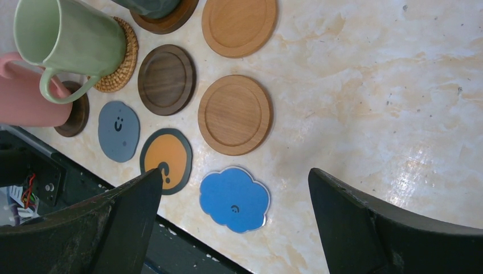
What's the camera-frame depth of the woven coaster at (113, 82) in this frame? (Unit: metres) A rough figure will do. 0.35 m
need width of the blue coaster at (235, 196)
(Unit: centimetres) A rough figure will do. 9 cm
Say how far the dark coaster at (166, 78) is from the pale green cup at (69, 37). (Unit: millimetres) 108 mm
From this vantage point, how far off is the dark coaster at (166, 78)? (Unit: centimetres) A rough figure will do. 31 cm
